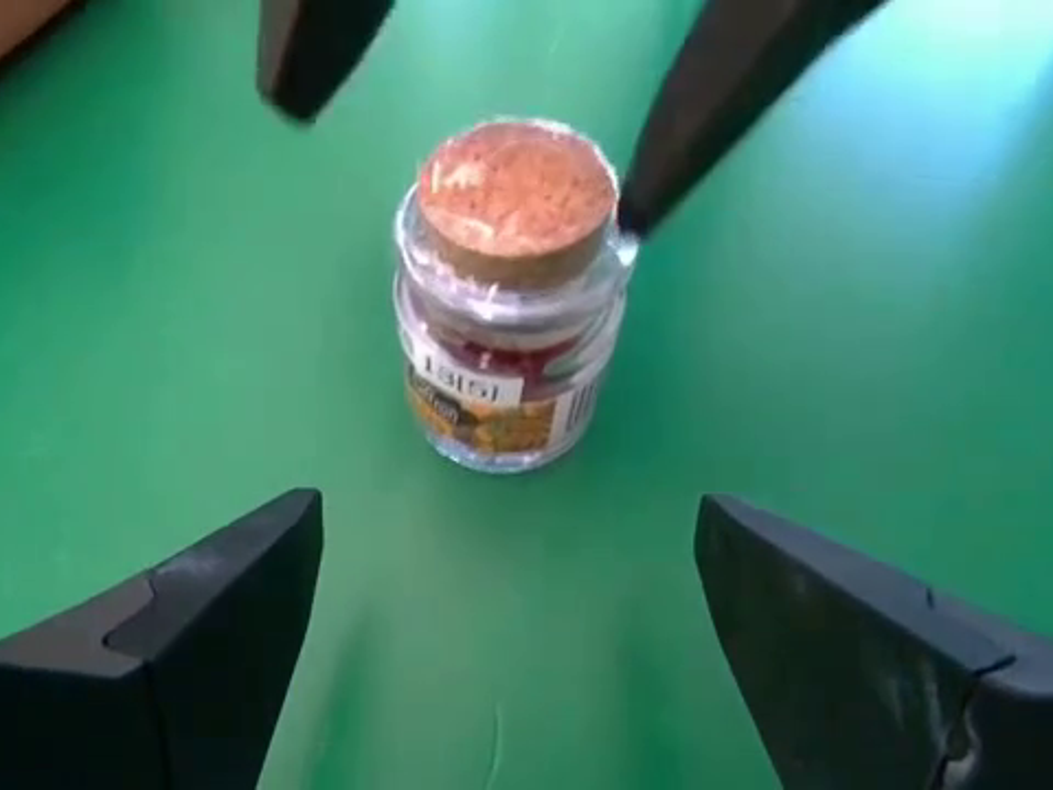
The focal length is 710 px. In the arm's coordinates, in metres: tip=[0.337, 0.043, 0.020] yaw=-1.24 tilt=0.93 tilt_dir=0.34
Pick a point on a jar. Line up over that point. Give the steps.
Jar: at (514, 297)
Going straight down, the gripper lands at: (503, 587)
Offset right in the picture ~ 0.001 m
Offset up in the picture ~ 0.024 m
Picture right, in the arm's axes = (cos(yaw), sin(yaw)) = (cos(-1.24), sin(-1.24)) = (0.325, -0.946)
Picture up, in the arm's axes = (-sin(yaw), cos(yaw)) = (0.946, 0.325)
Move = offset right * picture right + offset up * picture up = 0.001 * (0.325, -0.946) + 0.024 * (0.946, 0.325) = (0.023, 0.007) m
Target = tip + move = (0.337, 0.043) + (0.023, 0.007) = (0.360, 0.050) m
Length of the move = sqrt(0.023**2 + 0.007**2) = 0.024 m
Lined up already (within 0.02 m)? 0.024 >= 0.02, so no
